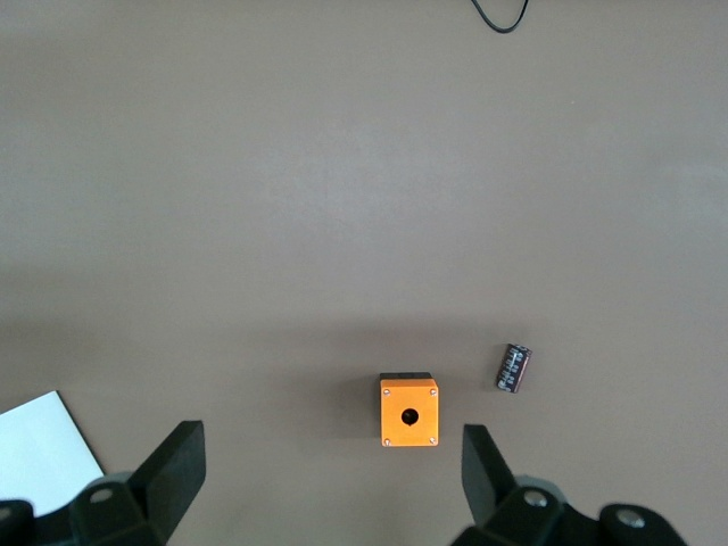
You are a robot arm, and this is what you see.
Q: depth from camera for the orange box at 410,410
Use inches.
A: Around 22.3 inches
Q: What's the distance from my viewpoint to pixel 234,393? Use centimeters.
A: Around 61.6 centimeters
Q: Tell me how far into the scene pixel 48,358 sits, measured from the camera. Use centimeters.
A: Around 61.0 centimeters
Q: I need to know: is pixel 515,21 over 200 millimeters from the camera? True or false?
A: True
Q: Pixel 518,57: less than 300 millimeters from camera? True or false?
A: False
